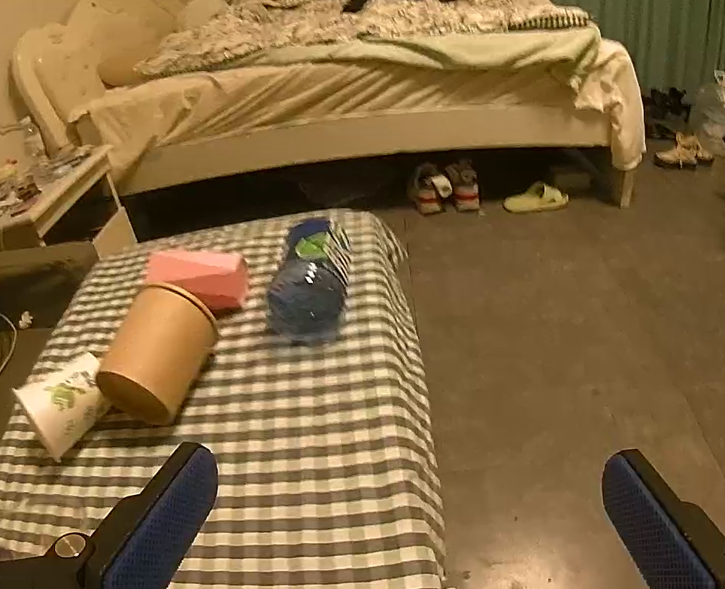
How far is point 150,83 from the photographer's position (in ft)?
4.549

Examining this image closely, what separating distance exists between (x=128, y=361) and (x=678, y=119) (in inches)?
127.48

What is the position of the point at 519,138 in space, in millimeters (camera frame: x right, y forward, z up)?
(498, 1389, 512)

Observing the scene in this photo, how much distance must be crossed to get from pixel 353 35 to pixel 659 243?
121.8 centimetres

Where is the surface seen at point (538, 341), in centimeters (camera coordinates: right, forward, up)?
(42.6, 106.5, -11.2)

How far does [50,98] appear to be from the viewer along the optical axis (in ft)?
4.173

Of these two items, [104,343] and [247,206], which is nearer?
[104,343]

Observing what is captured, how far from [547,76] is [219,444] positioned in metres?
1.403

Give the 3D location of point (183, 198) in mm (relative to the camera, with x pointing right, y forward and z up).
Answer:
(-760, 1828, 406)

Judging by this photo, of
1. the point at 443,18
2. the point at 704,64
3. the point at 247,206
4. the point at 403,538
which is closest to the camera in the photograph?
the point at 403,538

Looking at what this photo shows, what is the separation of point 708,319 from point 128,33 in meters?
2.533

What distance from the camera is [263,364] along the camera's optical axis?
0.392 metres

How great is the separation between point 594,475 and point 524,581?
25.9cm

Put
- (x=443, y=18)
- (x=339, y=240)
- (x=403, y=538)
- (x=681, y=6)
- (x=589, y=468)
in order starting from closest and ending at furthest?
(x=403, y=538) → (x=339, y=240) → (x=589, y=468) → (x=443, y=18) → (x=681, y=6)

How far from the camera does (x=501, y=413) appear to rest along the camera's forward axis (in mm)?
916

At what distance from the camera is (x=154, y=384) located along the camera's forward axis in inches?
12.38

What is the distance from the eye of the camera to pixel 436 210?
1.593 m

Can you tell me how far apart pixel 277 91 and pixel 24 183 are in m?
0.837

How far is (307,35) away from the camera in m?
1.340

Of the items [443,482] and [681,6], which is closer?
[443,482]

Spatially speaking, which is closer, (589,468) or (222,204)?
(589,468)

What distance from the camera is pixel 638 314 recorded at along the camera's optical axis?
1.083 metres

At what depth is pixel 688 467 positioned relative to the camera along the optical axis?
71.4cm
